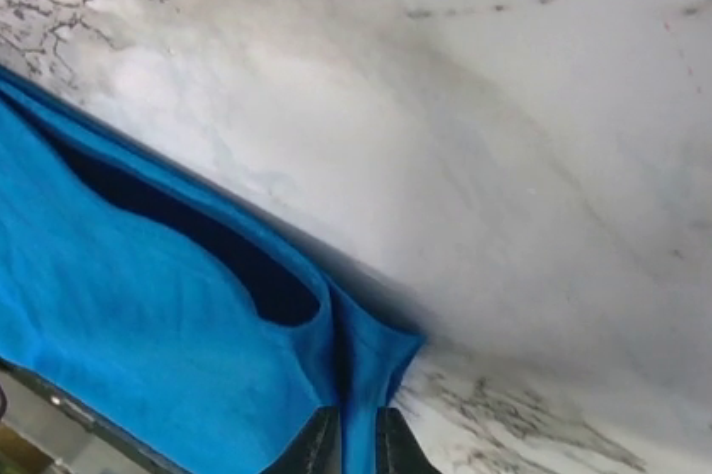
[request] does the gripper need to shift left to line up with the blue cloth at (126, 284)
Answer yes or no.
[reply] Yes.
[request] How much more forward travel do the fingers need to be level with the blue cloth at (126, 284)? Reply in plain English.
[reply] Depth-wise, along the approach, the blue cloth at (126, 284) lies in front of the fingers by 7.8 cm.
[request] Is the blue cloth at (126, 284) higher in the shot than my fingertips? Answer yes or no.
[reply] Yes.
